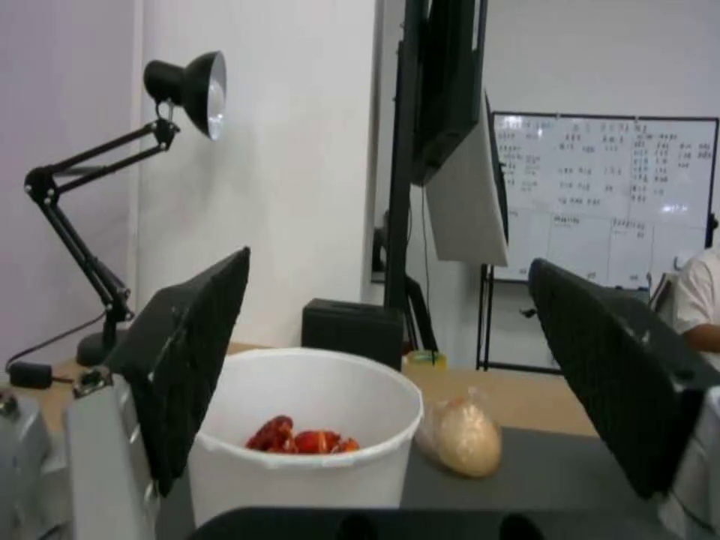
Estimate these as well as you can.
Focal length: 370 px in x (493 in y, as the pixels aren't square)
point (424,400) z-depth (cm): 63.9
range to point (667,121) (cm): 265.8
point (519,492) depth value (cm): 40.9
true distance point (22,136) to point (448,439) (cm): 105.1
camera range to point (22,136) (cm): 83.8
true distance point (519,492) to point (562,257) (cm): 275.8
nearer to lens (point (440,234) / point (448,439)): point (448,439)
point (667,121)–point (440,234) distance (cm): 199.7
